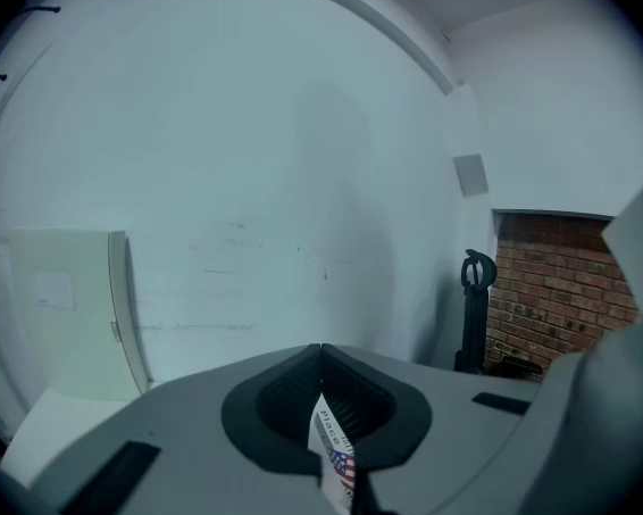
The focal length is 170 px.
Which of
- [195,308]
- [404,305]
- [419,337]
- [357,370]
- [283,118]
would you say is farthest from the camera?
[419,337]

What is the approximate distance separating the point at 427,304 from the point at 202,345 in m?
0.84

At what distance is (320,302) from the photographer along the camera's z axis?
0.41 meters

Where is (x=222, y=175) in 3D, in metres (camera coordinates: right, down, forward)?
(-0.187, -0.156, 0.280)

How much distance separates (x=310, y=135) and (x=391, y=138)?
0.31m

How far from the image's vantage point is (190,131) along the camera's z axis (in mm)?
235

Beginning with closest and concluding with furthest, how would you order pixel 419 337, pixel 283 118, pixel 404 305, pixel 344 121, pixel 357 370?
pixel 357 370, pixel 283 118, pixel 344 121, pixel 404 305, pixel 419 337

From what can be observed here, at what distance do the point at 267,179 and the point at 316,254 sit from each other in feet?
0.64

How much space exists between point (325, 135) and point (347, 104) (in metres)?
0.15

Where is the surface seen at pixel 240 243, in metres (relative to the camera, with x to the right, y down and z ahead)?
(-0.157, -0.026, 0.312)

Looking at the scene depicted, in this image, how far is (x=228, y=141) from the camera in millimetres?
275

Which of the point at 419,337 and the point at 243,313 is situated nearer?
the point at 243,313

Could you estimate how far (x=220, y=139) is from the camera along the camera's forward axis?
0.876 feet

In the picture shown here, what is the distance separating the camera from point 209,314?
0.29 m

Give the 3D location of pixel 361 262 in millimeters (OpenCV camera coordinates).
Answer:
(111, 13, 465)

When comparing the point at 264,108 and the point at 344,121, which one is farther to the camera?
the point at 344,121

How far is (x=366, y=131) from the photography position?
429 millimetres

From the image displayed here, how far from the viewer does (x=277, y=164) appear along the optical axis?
32.8 cm

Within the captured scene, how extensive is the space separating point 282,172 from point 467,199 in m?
1.02

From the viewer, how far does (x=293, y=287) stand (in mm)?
377

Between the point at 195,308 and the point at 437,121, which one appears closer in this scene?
the point at 195,308

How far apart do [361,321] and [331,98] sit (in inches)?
25.15

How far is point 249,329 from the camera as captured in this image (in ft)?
1.11
